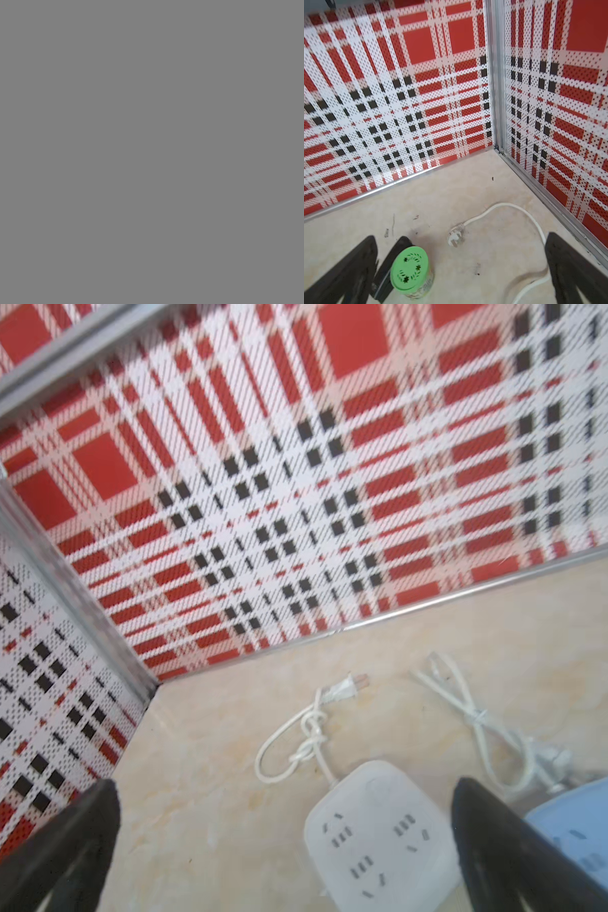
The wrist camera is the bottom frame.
Query: remaining gripper advance to the white square socket at (381,835)? Write numbers in words.
Result: ninety-five millimetres
Query: What lateral offset separates the white square socket at (381,835) from the gripper's fingertips? Write numbers in words.
Result: seventy-four millimetres to the right
Query: camera image wise should i go up or down to be aiming at the white square socket at (381,835)
Result: down
